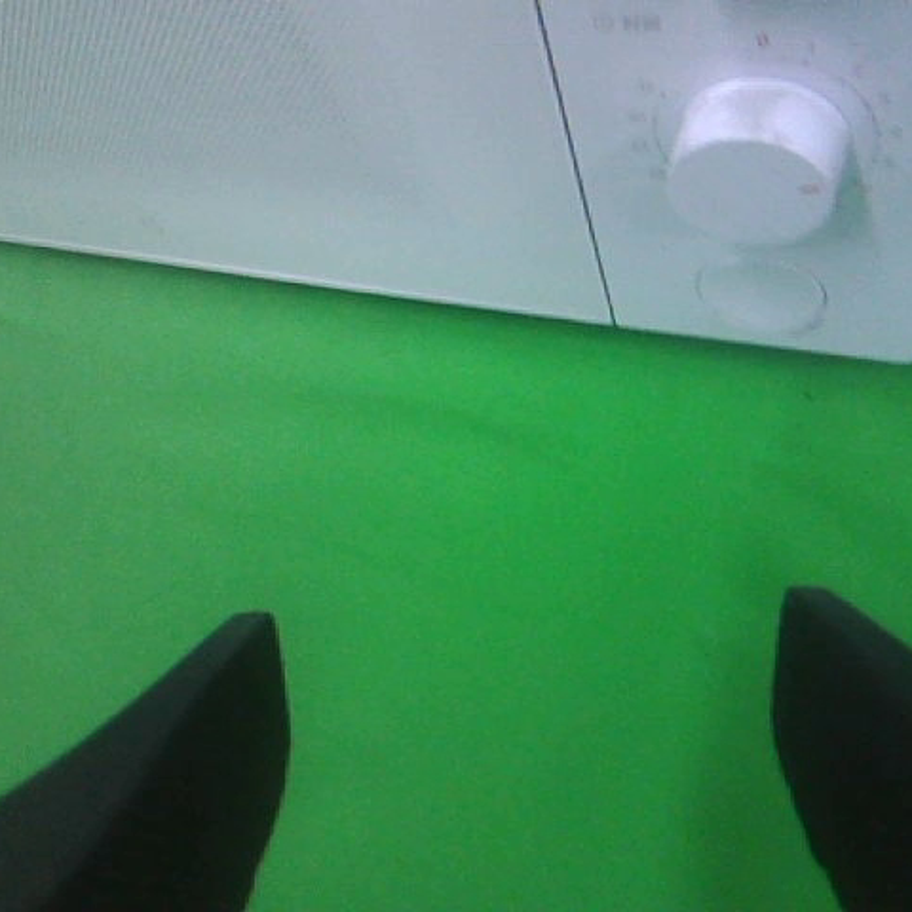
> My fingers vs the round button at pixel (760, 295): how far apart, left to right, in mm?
72 mm to the right
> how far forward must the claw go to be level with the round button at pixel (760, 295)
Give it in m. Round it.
0.15 m
